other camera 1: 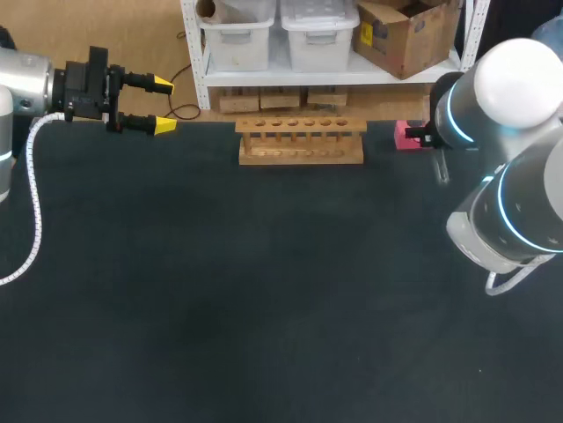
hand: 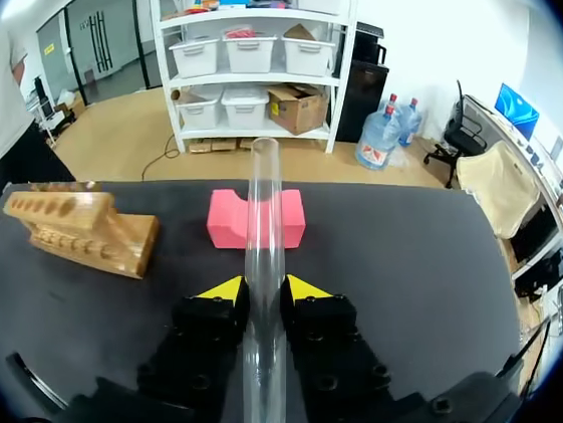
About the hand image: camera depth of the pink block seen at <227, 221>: 172 mm
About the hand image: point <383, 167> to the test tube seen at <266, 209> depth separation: 1339 mm
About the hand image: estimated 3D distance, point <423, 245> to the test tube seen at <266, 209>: 207 mm
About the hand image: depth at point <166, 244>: 191 mm
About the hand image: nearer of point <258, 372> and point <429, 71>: point <258, 372>
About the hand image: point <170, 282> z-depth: 168 mm
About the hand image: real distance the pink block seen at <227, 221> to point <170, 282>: 81 mm
